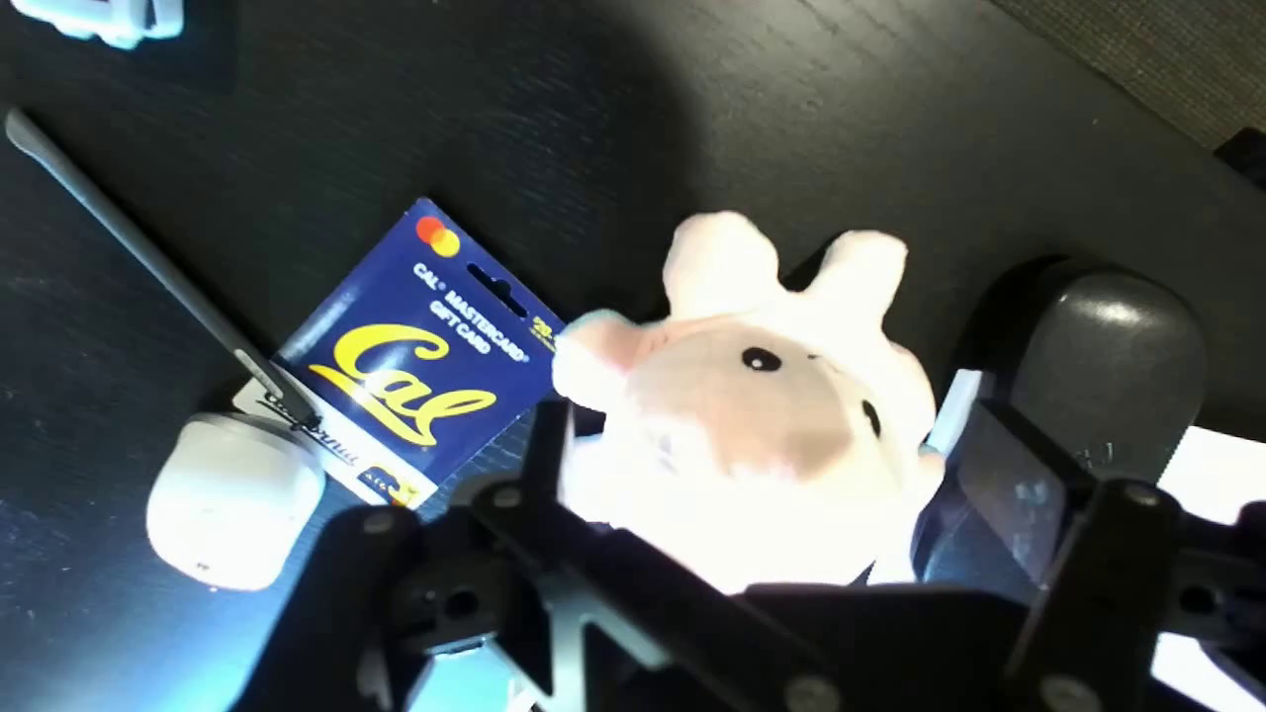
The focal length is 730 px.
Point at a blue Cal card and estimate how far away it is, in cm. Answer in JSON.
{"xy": [415, 359], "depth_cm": 30.9}
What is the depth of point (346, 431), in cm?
32.4
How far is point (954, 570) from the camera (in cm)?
32.2
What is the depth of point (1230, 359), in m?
0.326
